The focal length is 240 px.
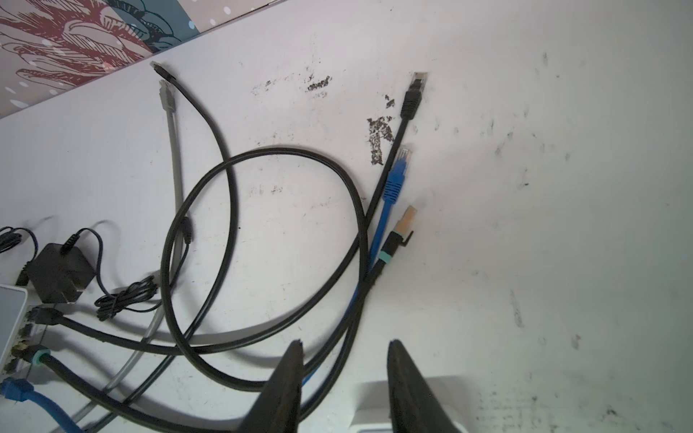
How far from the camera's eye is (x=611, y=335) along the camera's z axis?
144 mm

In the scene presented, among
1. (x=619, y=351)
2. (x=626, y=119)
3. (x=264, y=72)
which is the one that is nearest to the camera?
(x=619, y=351)

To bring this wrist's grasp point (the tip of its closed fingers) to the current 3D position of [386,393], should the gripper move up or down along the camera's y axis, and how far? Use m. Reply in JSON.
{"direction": "down", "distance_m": 0.063}

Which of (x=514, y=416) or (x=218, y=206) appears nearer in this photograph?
(x=514, y=416)

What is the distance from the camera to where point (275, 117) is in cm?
25.7

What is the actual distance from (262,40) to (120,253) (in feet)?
0.91

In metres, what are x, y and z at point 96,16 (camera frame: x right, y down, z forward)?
(-0.347, -0.256, 0.338)

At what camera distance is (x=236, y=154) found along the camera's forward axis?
256mm

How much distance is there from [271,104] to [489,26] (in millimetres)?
224

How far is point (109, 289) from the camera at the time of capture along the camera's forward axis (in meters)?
0.25

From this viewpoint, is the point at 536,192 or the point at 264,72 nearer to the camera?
the point at 536,192

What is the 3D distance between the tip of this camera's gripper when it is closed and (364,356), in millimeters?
93

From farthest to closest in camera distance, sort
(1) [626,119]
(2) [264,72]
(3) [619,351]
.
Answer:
(2) [264,72] → (1) [626,119] → (3) [619,351]

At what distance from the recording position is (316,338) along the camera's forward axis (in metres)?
0.18

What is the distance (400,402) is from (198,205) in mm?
249

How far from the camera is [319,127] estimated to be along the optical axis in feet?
0.79

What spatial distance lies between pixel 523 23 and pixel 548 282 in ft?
0.70

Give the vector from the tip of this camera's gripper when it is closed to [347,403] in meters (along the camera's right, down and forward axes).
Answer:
(0.002, 0.073, 0.073)

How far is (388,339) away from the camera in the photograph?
0.17m

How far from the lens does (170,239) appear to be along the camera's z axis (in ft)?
0.75

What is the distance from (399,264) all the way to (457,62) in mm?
181

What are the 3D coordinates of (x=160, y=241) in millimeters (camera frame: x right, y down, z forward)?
(-188, 28, 247)

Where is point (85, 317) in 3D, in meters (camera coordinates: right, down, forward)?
(-0.261, 0.098, 0.243)

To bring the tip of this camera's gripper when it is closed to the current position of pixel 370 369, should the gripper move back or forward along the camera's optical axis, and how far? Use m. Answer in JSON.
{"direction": "forward", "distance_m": 0.076}

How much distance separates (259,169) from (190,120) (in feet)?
0.41

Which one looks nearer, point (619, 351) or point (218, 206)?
point (619, 351)

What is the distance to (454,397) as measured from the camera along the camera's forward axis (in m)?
0.15
